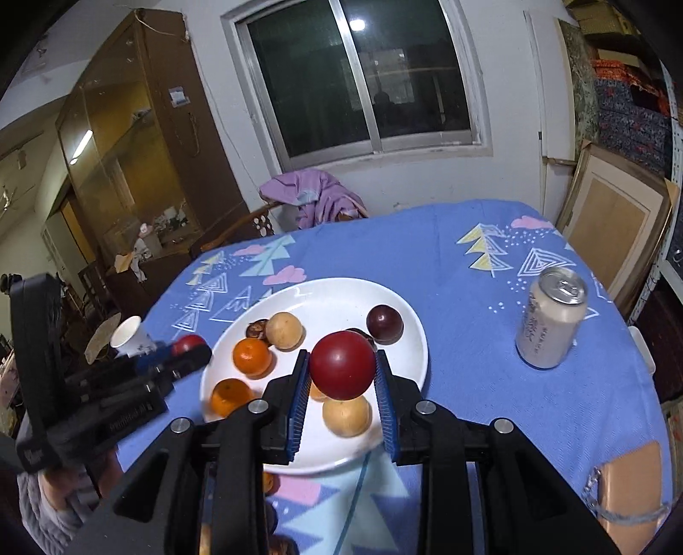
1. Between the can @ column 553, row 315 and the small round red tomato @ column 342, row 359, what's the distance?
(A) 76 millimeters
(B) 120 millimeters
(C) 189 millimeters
(C) 189 millimeters
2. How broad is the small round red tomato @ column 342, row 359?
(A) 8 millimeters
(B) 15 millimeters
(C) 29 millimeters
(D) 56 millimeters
(C) 29 millimeters
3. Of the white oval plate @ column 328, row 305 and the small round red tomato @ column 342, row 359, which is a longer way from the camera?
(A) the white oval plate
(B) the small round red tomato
(A) the white oval plate
